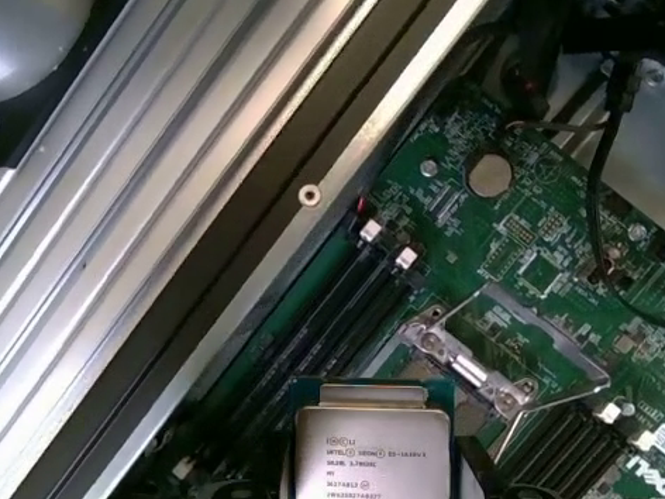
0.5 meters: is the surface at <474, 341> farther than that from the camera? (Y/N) N
